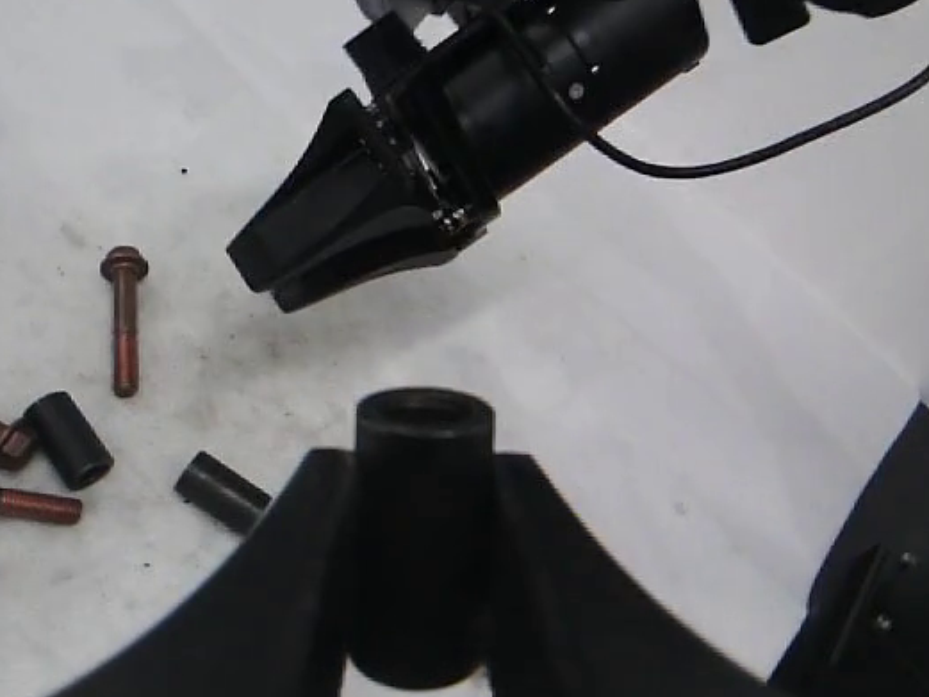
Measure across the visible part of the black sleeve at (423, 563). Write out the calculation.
Physical span ≈ 3.6 cm
Opposite edges: (419, 691), (429, 390)
Span in pixels = √((429 − 419)² + (691 − 390)²) = 301 px
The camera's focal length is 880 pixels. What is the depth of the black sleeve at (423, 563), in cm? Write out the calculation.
Depth = focal length × physical span ÷ span in pixels = 880 × 3.6 ÷ 301 = 10.5 cm
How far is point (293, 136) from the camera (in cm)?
53.5
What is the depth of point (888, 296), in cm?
69.9
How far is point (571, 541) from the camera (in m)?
0.091
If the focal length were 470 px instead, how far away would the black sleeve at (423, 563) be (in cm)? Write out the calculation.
Depth = focal length × physical span ÷ span in pixels = 470 × 3.6 ÷ 301 = 5.6 cm
